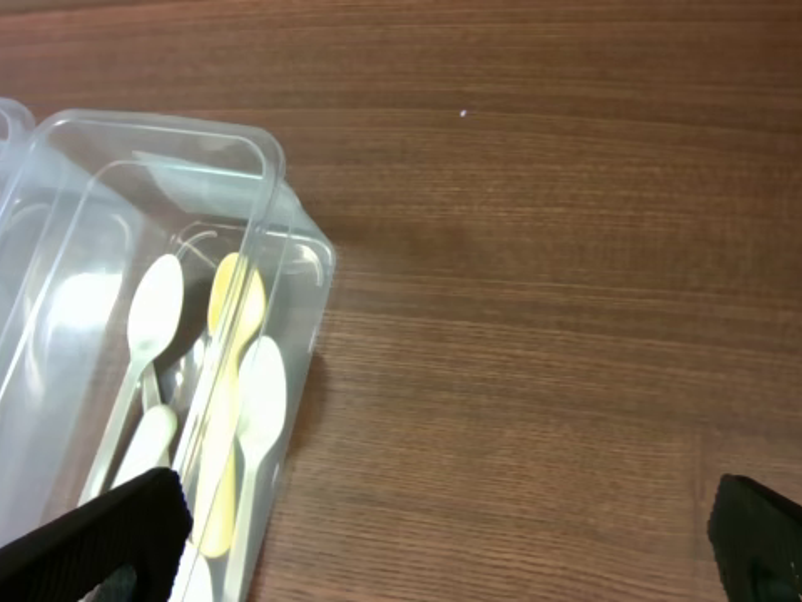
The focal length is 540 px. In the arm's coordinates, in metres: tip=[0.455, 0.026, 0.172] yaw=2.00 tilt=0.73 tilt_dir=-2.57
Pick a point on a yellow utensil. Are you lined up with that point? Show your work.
Yellow utensil: pixel (216, 479)
Going straight down, the gripper lands at: (498, 477)
Offset right in the picture ≈ -0.145 m
Offset up in the picture ≈ -0.002 m
Picture right, in the arm's axes = (cos(yaw), sin(yaw)) = (cos(2.00), sin(2.00)) = (-0.416, 0.909)
Picture up, in the arm's axes = (-sin(yaw), cos(yaw)) = (-0.909, -0.416)
Move = offset right * picture right + offset up * picture up = -0.145 * (-0.416, 0.909) + (-0.002) * (-0.909, -0.416) = (0.062, -0.131) m
Goal = tip + move = (0.455, 0.026) + (0.062, -0.131) = (0.517, -0.105) m
Length of the move = sqrt(0.062^2 + (-0.131)^2) = 0.145 m
Lined up (within 0.02 m)? 0.145 >= 0.02, so no
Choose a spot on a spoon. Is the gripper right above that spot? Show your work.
Spoon: pixel (161, 290)
Going straight down, the gripper lands at: (498, 477)
Offset right in the picture ≈ -0.186 m
Offset up in the picture ≈ 0.099 m
Picture right, in the arm's axes = (cos(yaw), sin(yaw)) = (cos(2.00), sin(2.00)) = (-0.416, 0.909)
Picture up, in the arm's axes = (-sin(yaw), cos(yaw)) = (-0.909, -0.416)
Move = offset right * picture right + offset up * picture up = -0.186 * (-0.416, 0.909) + 0.099 * (-0.909, -0.416) = (-0.013, -0.210) m
Goal = tip + move = (0.455, 0.026) + (-0.013, -0.210) = (0.442, -0.184) m
Length of the move = sqrt((-0.013)^2 + (-0.210)^2) = 0.210 m
Lined up (within 0.02 m)? 0.210 >= 0.02, so no
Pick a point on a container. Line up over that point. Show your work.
Container: pixel (112, 189)
Going straight down, the gripper lands at: (498, 477)
Offset right in the picture ≈ -0.203 m
Offset up in the picture ≈ 0.148 m
Picture right, in the arm's axes = (cos(yaw), sin(yaw)) = (cos(2.00), sin(2.00)) = (-0.416, 0.909)
Picture up, in the arm's axes = (-sin(yaw), cos(yaw)) = (-0.909, -0.416)
Move = offset right * picture right + offset up * picture up = -0.203 * (-0.416, 0.909) + 0.148 * (-0.909, -0.416) = (-0.050, -0.246) m
Goal = tip + move = (0.455, 0.026) + (-0.050, -0.246) = (0.405, -0.220) m
Length of the move = sqrt((-0.050)^2 + (-0.246)^2) = 0.251 m
Lined up before moving (within 0.02 m)? 0.251 >= 0.02, so no
